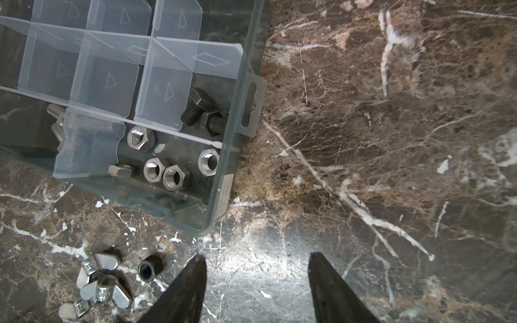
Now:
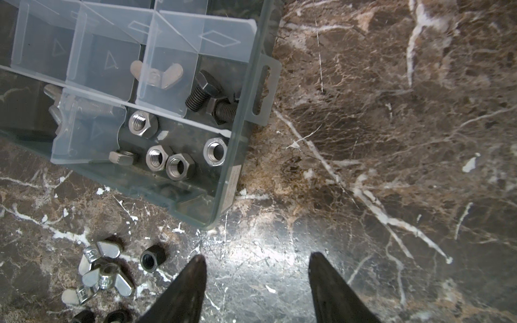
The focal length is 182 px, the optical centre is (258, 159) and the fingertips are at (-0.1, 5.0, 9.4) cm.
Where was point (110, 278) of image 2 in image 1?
[108, 290]
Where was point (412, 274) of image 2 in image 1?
[398, 273]
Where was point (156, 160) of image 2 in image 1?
[153, 172]
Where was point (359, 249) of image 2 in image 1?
[347, 251]
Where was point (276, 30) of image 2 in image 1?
[263, 49]
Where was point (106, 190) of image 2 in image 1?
[104, 202]
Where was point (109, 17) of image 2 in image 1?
[110, 43]
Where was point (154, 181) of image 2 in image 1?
[152, 191]
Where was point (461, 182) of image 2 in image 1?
[437, 182]
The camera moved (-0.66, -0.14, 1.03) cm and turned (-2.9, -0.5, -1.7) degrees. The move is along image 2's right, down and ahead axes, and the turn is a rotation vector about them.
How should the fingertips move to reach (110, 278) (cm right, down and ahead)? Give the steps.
Same point in image 1: (108, 290)
Lens distortion: small
Without the rotation = (108, 290) rotated by (2.9, 0.5, 1.7) degrees = (112, 271)
Shift in y = 271 − 278 = -7 px, too small to triangulate
Depth ≈ 19.3 cm
Right of the camera ≈ -15.8 cm
Down from the camera ≈ 11.9 cm
From the fingertips = (right, down, depth) − fingertips = (-15.8, 11.9, 19.3) − (-0.1, 5.0, 9.4) = (-15.7, 6.9, 9.9) cm
Is that point where the fingertips would close? no
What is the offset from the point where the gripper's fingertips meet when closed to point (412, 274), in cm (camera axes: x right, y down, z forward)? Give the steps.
Same point in image 1: (398, 273)
Lens distortion: small
Without the rotation = (398, 273) rotated by (2.9, 0.5, 1.7) degrees = (393, 265)
Shift in x = 393 − 412 = -19 px
Pixels from centre = 393 − 258 = 135 px
Depth = (focal length × move right − pixels from centre × move ahead) / shift = (182 × (-0.66) − 135 × 1.03) / (-19) = (-120.12 − 139.05) / (-19) = -259.17 / (-19) = 13.6 cm
Right of the camera ≈ 11.6 cm
Down from the camera ≈ 8.1 cm
From the fingertips = (right, down, depth) − fingertips = (11.6, 8.1, 13.6) − (-0.1, 5.0, 9.4) = (11.7, 3.1, 4.2) cm
Is that point where the fingertips would close? no
